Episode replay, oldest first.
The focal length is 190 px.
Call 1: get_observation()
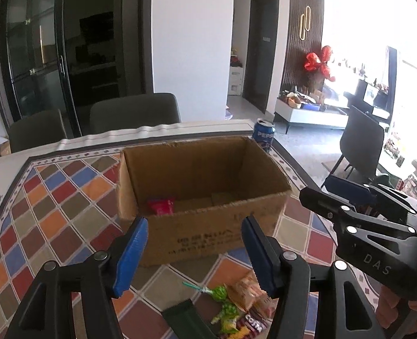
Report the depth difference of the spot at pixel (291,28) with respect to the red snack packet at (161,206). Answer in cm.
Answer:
Approximately 140.0cm
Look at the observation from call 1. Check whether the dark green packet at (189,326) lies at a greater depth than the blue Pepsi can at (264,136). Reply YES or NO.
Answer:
NO
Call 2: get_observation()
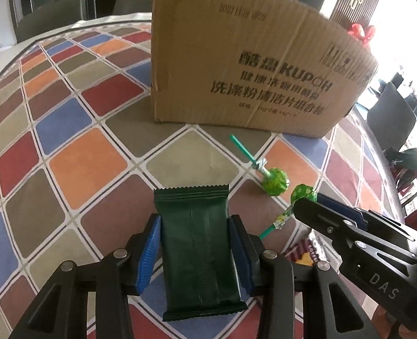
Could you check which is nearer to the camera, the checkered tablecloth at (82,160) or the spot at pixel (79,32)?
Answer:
The checkered tablecloth at (82,160)
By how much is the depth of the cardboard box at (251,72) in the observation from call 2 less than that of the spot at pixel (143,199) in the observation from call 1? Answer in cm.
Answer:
22.3cm
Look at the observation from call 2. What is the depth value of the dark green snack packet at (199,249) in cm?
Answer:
Approximately 10.8cm
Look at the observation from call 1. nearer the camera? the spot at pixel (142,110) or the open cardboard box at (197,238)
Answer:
The open cardboard box at (197,238)
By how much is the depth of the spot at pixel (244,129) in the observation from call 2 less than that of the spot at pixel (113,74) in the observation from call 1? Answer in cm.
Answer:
234.1cm
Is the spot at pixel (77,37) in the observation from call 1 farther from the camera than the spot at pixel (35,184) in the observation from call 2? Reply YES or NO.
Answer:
YES
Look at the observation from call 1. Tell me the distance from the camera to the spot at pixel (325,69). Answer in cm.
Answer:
Approximately 192.1cm
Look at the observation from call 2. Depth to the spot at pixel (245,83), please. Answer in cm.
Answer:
Approximately 14.7cm
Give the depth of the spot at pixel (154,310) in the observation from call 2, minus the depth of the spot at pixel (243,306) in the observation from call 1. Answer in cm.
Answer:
-10.2cm
